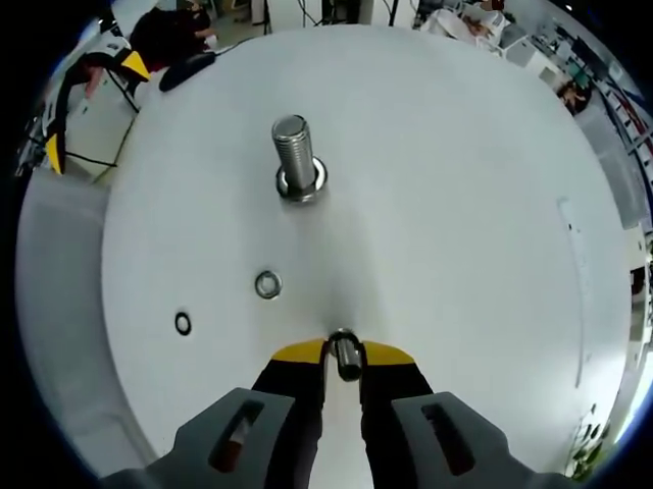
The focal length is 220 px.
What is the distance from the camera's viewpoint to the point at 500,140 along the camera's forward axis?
181 mm

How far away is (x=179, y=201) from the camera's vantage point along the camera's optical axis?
159mm

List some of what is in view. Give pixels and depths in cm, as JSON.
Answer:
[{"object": "large upright bolt", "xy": [297, 158], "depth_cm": 10.8}, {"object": "small upright bolt", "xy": [345, 346], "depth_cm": 11.5}]

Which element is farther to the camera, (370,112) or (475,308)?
(370,112)

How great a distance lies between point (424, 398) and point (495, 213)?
0.176 metres

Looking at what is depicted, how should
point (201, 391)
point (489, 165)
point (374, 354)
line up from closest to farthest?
point (374, 354) → point (201, 391) → point (489, 165)

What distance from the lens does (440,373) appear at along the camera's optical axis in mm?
128

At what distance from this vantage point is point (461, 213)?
0.157 meters

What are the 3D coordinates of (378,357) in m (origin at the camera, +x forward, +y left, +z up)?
(0.090, -0.021, -0.050)

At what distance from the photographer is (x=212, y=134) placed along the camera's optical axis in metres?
0.176

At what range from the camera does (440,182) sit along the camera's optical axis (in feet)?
0.533

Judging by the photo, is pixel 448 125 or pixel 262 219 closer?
pixel 262 219

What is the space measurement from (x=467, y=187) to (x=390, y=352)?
157mm

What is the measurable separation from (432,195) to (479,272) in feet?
0.244

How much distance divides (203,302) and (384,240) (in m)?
0.143

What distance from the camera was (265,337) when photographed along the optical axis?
0.135 m

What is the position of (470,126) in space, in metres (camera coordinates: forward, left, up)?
(0.182, -0.158, 0.141)

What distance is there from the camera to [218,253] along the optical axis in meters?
0.148
